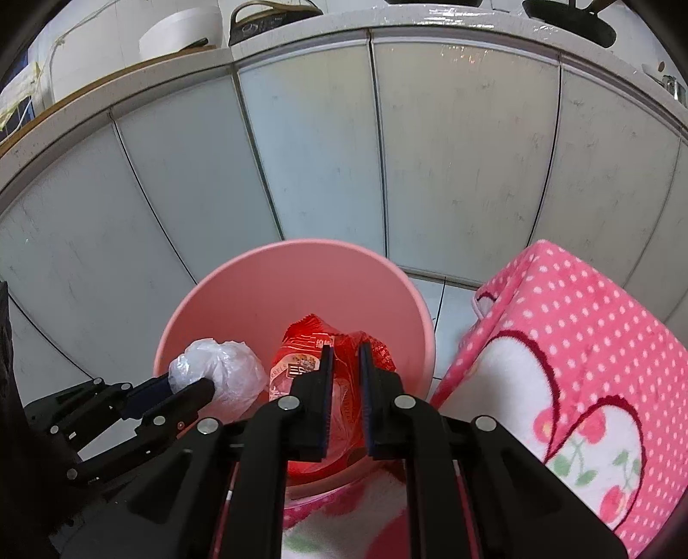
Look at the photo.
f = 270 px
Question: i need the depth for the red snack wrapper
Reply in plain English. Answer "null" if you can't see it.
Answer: Looks like 124 mm.

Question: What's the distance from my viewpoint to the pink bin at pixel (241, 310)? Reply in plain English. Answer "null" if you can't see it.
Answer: The pink bin at pixel (241, 310) sits about 271 mm away.

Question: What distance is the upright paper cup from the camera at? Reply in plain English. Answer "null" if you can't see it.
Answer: null

